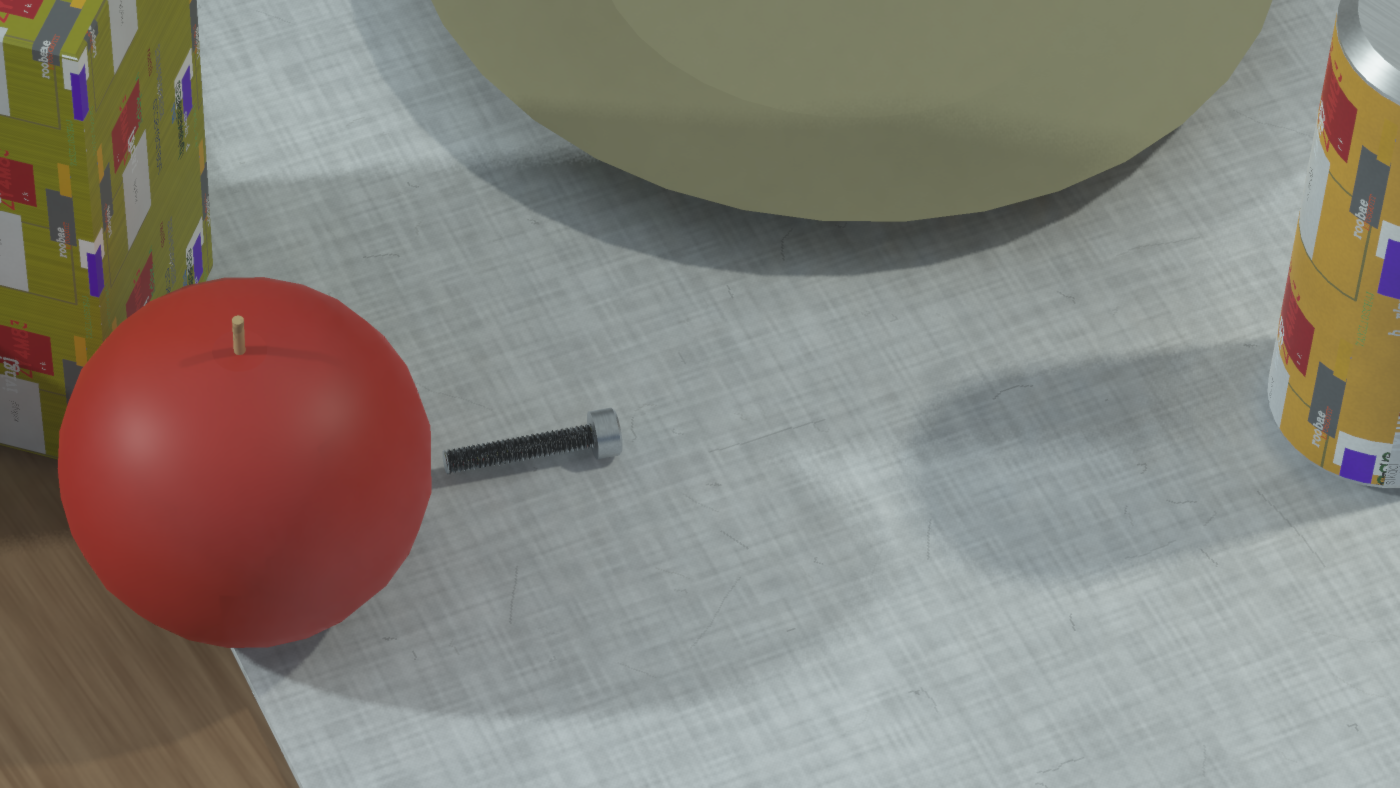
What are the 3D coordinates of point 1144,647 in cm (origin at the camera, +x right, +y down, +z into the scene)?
(10.1, 5.8, 114.4)

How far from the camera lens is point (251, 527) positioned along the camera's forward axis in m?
1.082

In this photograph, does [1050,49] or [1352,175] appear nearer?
[1352,175]

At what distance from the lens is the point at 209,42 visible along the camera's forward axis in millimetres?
1255

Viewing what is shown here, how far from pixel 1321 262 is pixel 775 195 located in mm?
144

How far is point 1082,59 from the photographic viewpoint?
1.251 metres

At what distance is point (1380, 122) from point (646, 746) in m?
0.213

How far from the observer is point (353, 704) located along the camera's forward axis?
44.33 inches

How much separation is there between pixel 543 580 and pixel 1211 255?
7.52 inches

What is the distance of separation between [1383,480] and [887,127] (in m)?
0.157

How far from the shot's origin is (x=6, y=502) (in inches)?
45.79

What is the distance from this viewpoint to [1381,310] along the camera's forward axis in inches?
44.30

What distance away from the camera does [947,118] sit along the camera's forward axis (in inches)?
48.76

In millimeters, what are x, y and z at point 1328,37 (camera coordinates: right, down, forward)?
(159, -90, 1270)

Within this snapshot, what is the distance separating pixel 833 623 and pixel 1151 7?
0.674ft

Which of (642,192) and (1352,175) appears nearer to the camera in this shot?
(1352,175)

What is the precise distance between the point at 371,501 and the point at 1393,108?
23.7cm

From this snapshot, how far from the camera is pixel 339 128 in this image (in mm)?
1238

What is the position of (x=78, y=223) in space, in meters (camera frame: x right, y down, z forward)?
(-0.136, -0.037, 1.100)

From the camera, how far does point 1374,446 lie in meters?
1.160

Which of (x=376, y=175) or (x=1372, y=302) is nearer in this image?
(x=1372, y=302)
